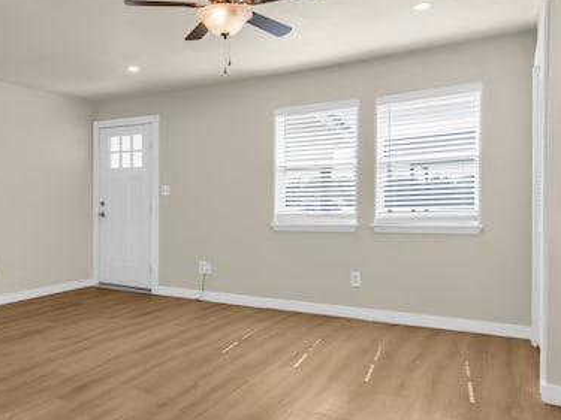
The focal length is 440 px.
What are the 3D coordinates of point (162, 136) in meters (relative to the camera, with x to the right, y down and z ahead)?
(-1.47, -0.91, 5.33)

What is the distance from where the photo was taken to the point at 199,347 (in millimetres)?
3422

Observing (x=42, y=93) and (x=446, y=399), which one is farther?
(x=42, y=93)

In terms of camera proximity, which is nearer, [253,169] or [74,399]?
[74,399]

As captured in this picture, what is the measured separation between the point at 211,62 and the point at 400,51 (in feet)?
5.76

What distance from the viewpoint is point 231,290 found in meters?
4.95

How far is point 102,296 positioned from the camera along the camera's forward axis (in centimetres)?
519

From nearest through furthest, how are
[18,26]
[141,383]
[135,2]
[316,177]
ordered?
[135,2] < [141,383] < [18,26] < [316,177]

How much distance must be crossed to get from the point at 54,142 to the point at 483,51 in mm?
4815

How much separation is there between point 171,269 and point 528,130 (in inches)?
156

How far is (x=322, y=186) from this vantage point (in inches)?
178

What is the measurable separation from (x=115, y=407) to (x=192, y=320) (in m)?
1.81

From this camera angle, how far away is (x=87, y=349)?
3.33 metres

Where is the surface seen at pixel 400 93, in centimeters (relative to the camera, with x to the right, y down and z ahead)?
(109, -108, 409)

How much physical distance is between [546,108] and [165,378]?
2.77 m

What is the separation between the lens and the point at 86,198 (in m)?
5.76

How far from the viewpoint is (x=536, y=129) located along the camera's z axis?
3.45 m

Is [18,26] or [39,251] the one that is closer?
[18,26]

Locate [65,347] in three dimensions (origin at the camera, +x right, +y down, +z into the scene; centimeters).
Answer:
(-167, 106, 335)

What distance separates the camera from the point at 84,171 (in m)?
5.72

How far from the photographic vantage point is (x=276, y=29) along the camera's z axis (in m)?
2.74

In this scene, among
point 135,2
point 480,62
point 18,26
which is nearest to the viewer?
point 135,2

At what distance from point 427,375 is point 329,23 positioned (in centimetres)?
256
